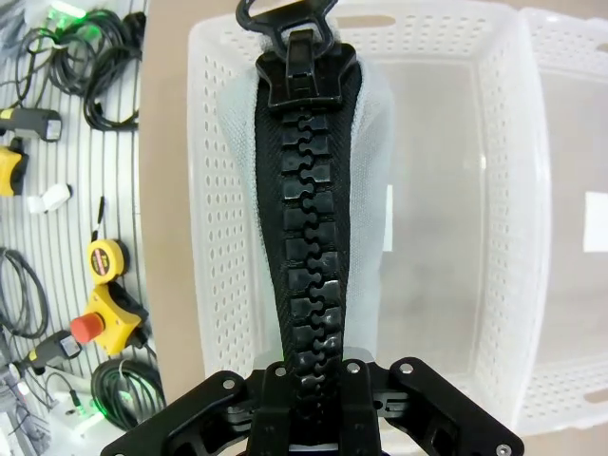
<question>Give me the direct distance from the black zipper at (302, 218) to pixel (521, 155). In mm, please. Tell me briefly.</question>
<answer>The estimated distance from pixel (521, 155) to the black zipper at (302, 218) is 174 mm.</answer>
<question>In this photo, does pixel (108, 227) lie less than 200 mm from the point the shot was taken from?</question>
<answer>No</answer>
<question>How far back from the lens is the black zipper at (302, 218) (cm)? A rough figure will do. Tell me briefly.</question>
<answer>Looking through the camera, the black zipper at (302, 218) is about 9 cm away.</answer>
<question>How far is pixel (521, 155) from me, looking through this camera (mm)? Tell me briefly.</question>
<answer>In camera coordinates, pixel (521, 155) has a depth of 186 mm.</answer>
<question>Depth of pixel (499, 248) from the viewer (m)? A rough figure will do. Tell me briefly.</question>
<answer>Seen from the camera, pixel (499, 248) lies at a depth of 0.22 m.</answer>
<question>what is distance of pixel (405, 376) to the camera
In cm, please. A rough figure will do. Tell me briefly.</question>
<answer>Seen from the camera, pixel (405, 376) lies at a depth of 10 cm.</answer>
